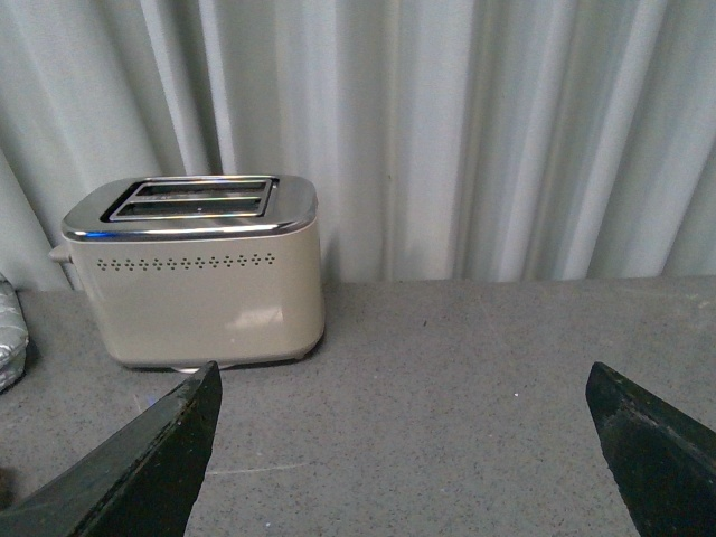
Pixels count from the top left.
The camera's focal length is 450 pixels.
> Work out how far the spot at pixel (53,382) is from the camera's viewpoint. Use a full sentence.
From the lens, the spot at pixel (53,382) is about 49.7 centimetres away.
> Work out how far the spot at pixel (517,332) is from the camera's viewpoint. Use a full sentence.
From the lens, the spot at pixel (517,332) is about 57.2 centimetres away.
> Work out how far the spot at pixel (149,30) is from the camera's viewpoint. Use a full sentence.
From the lens, the spot at pixel (149,30) is about 50.5 centimetres away.
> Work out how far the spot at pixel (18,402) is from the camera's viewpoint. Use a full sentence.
From the lens, the spot at pixel (18,402) is about 47.2 centimetres away.
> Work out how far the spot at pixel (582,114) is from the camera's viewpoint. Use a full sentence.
From the lens, the spot at pixel (582,114) is about 59.1 centimetres away.
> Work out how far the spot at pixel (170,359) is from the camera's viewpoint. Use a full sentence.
From the lens, the spot at pixel (170,359) is about 49.2 centimetres away.
